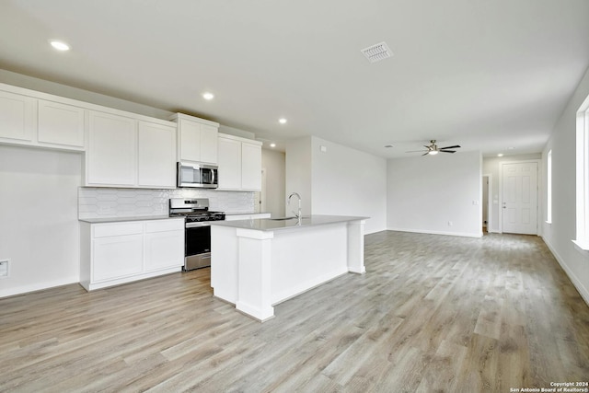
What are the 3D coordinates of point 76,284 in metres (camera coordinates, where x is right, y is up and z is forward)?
(-2.96, -1.20, 3.79)

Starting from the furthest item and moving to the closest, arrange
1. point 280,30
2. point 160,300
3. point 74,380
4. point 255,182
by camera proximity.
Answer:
point 255,182 > point 160,300 > point 280,30 > point 74,380

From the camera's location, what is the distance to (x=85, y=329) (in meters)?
2.52

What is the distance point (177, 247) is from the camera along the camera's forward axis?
14.2 feet

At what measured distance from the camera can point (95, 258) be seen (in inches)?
138

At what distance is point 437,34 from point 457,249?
530cm

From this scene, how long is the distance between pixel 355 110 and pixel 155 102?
10.4 feet

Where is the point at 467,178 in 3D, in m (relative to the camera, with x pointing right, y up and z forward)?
(5.29, 0.56, 8.50)

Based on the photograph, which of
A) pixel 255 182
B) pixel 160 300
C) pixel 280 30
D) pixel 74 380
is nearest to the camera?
pixel 74 380

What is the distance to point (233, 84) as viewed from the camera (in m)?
3.61

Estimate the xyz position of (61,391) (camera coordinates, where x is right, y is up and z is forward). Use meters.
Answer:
(-1.44, -1.21, 1.72)

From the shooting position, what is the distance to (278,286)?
124 inches

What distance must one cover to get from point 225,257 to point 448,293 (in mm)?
2806

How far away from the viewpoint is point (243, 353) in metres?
2.12

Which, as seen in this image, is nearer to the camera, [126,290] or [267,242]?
[267,242]

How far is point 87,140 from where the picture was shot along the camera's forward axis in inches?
143

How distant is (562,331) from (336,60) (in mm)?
3352

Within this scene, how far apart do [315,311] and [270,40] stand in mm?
2727

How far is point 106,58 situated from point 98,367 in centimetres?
291

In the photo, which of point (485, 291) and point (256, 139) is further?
point (256, 139)

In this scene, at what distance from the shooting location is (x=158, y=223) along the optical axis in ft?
13.4

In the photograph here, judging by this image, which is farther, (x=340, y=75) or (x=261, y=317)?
(x=340, y=75)

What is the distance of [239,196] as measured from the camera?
5.93 meters
